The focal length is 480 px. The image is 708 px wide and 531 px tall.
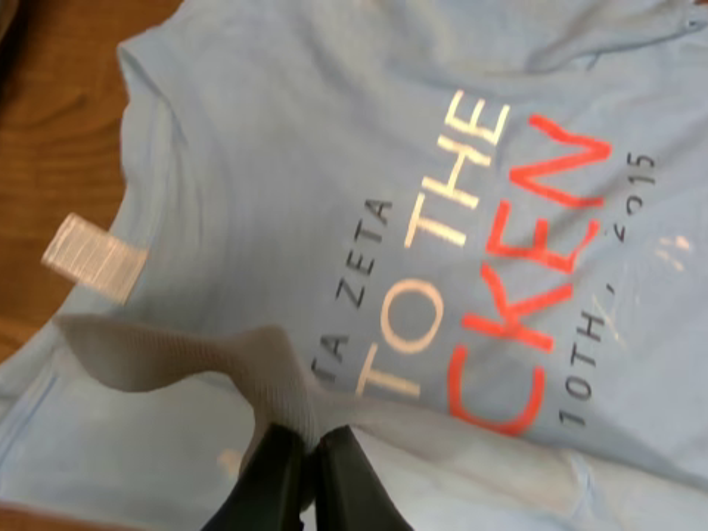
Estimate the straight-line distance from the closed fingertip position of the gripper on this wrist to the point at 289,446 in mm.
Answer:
19

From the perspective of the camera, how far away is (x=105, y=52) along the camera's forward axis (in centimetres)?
24.5

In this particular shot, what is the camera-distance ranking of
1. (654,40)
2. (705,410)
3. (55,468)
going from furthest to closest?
(654,40) > (705,410) > (55,468)

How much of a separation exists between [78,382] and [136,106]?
14.3cm

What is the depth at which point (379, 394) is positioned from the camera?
0.808ft

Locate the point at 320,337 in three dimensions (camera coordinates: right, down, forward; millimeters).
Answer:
(-17, 37, 245)

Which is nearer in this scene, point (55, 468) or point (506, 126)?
point (55, 468)

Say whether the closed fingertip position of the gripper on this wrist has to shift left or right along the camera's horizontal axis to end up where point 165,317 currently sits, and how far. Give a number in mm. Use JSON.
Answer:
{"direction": "left", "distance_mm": 85}

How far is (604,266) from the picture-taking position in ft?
0.90

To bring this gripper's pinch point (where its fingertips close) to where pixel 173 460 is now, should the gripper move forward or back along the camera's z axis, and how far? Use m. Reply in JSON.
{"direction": "forward", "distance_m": 0.125}

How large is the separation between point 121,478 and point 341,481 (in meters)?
0.20

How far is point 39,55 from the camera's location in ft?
0.78

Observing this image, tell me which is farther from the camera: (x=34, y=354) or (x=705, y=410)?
(x=705, y=410)

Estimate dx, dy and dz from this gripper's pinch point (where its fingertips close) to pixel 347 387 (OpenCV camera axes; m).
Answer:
(0.005, 0.028, 0.149)

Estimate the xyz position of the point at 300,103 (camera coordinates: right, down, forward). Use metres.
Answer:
(-0.030, -0.088, 0.259)

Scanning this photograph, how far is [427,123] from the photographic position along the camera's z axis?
0.27m

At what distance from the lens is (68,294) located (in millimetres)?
226

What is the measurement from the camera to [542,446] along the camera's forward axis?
255 millimetres

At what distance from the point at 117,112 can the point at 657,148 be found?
0.995 feet

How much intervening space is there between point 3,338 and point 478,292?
0.24 meters

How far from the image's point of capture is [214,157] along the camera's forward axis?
246mm

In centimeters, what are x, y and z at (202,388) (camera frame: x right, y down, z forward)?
(-7.0, 5.7, 21.7)

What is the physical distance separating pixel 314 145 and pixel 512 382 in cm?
16.3

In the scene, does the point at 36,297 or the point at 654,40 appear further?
the point at 654,40

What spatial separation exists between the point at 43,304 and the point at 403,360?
183 mm

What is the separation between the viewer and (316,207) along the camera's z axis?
25.2 centimetres

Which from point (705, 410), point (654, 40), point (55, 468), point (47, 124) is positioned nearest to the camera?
point (55, 468)
